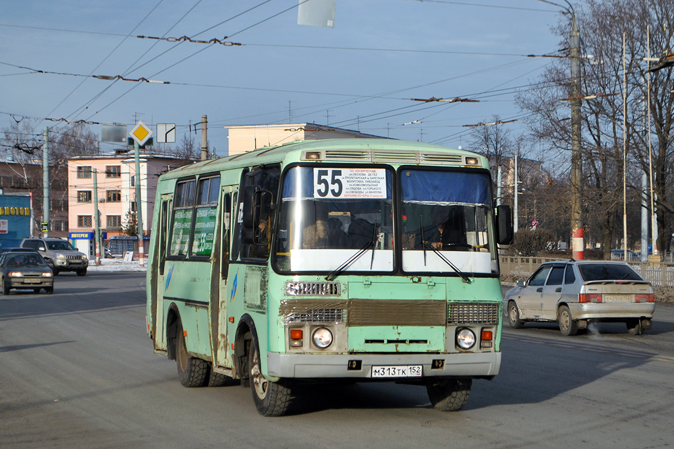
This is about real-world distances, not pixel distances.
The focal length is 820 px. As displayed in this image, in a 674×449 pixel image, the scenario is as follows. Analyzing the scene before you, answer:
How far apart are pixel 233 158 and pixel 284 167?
7.87 ft

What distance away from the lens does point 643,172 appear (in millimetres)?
43906

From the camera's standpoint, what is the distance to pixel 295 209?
7.54 m

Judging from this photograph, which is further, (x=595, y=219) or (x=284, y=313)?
(x=595, y=219)

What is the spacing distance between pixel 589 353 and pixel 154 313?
282 inches

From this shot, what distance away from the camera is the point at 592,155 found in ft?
136

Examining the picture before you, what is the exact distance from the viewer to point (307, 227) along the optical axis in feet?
24.6

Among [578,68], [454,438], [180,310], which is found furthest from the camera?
[578,68]

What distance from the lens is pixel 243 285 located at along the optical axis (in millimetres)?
8352

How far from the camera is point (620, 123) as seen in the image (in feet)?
138

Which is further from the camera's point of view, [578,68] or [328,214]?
[578,68]

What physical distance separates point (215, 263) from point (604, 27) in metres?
37.8

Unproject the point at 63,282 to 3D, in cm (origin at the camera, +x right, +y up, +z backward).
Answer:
(-1286, -275, -3859)

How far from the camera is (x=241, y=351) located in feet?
27.6

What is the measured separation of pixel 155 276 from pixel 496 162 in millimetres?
62220

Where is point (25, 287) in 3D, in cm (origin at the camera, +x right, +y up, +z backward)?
(-1147, -231, -3020)

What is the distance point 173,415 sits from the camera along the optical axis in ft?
27.5

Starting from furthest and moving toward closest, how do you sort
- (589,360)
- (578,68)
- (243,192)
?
1. (578,68)
2. (589,360)
3. (243,192)

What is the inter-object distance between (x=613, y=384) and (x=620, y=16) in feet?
117

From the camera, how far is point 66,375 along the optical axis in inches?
449

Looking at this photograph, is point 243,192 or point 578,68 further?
point 578,68

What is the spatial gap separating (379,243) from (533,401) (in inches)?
116

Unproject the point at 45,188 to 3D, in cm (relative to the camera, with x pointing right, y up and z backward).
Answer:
(-1897, 234, -5341)
